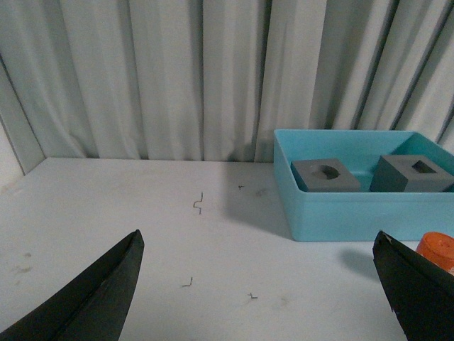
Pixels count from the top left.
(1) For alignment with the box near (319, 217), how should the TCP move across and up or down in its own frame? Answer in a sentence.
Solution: To center the box near (319, 217) on the tool axis, the gripper moves 13.2 cm to the right and 20.0 cm down.
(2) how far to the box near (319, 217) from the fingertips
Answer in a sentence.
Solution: Measured from the fingertips, the box near (319, 217) is 35.4 cm away.
